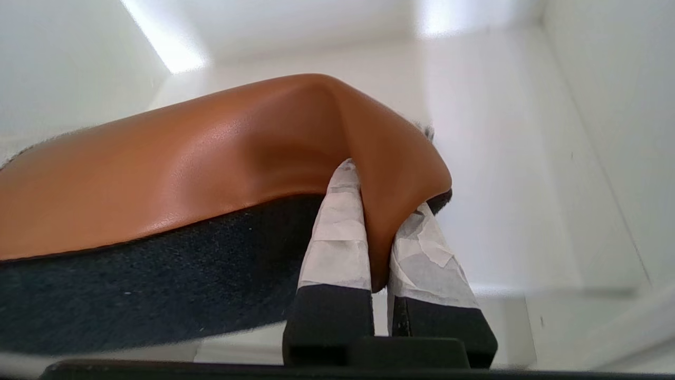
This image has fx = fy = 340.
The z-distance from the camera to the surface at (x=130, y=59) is 56.2 centimetres.
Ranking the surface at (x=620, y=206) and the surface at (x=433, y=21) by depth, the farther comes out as the surface at (x=433, y=21).
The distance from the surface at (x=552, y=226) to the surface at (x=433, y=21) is 36.5 centimetres.
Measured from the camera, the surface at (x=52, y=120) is 44.2 centimetres away.
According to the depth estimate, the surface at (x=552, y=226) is 36.4 centimetres from the camera.
